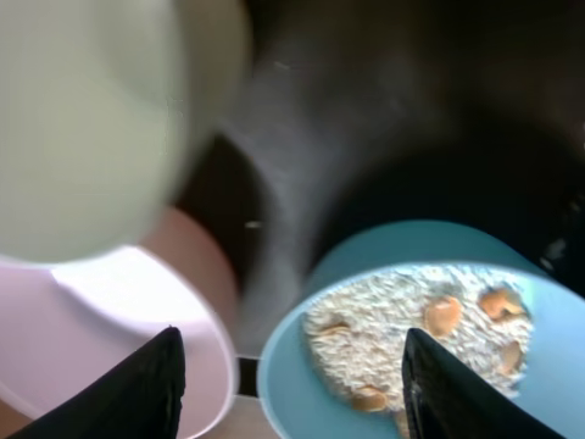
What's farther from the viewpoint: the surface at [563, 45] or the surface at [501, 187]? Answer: The surface at [501, 187].
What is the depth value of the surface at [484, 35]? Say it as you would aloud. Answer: Twelve centimetres.
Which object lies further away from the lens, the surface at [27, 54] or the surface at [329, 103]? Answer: The surface at [329, 103].
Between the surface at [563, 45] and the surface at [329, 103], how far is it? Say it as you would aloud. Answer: Seven centimetres.
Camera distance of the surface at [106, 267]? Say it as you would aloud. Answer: Nineteen centimetres.
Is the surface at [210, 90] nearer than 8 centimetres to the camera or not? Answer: No.
